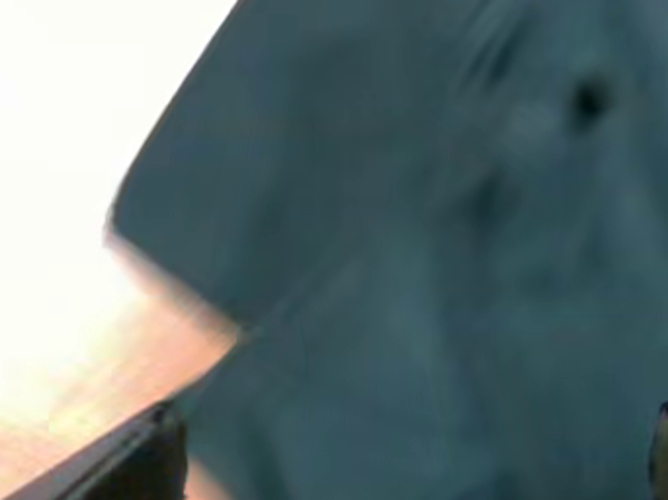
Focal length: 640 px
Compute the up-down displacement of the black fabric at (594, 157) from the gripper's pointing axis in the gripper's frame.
0.1 cm up
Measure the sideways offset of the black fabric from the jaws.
5.3 cm right
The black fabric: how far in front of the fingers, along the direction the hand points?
approximately 11.2 cm
